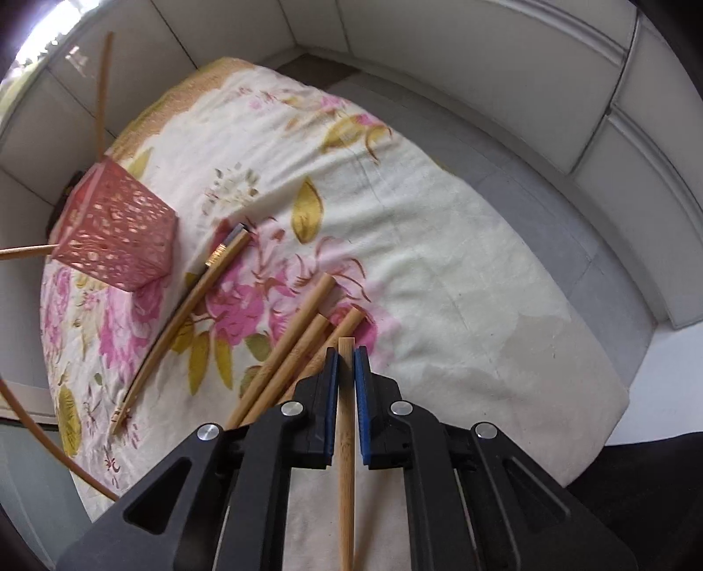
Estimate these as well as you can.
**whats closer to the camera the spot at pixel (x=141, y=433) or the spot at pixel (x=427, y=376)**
spot at pixel (x=427, y=376)

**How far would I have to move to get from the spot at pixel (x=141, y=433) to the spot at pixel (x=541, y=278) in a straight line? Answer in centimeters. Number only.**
32.2

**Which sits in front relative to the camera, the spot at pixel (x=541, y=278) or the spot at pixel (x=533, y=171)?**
spot at pixel (x=541, y=278)

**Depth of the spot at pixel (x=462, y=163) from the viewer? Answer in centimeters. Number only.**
53.0

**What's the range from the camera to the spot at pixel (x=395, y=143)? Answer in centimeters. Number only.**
18.4

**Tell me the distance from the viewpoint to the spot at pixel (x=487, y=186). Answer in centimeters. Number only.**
50.1

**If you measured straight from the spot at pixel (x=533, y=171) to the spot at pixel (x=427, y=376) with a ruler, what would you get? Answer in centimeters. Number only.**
62.9

